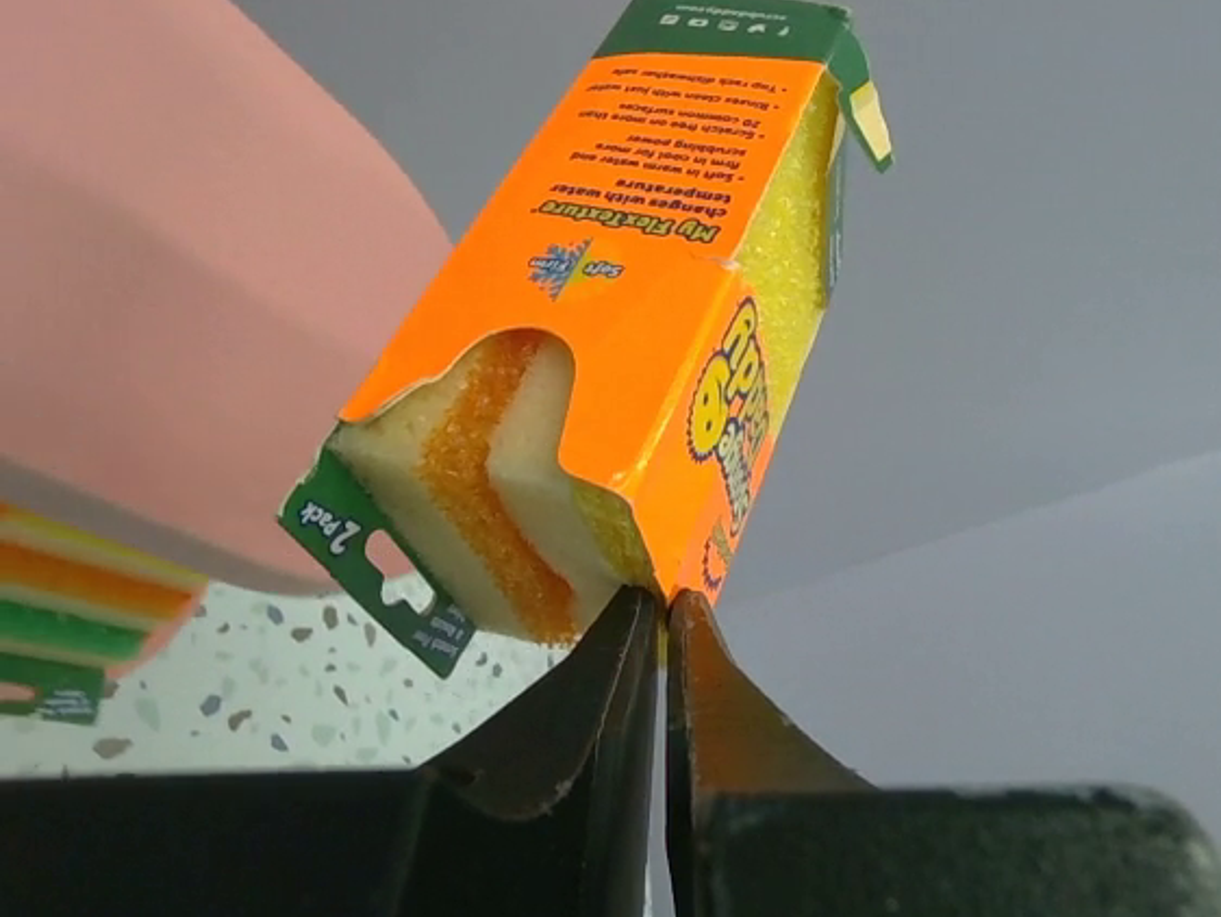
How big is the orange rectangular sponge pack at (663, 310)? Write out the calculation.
Actual size ≈ 13.9 cm
Edge pixels: (420, 657), (855, 39)
Apparent size = √((855 − 420)² + (657 − 39)²) = 756 px
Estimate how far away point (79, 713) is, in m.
0.307
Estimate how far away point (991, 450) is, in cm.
78.5
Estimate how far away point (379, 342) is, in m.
0.275
